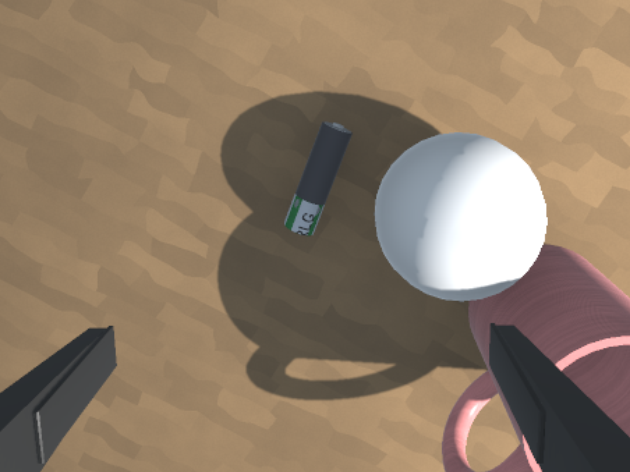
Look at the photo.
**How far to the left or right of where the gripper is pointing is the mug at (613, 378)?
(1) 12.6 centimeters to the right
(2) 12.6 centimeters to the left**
(1)

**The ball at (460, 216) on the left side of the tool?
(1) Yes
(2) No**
(2)

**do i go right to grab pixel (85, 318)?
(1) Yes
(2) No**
(2)

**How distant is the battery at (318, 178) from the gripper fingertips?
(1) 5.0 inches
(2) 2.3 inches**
(1)

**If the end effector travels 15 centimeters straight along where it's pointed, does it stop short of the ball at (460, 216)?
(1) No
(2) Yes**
(1)

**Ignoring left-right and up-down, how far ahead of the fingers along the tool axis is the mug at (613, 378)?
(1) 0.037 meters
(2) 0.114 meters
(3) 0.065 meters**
(2)

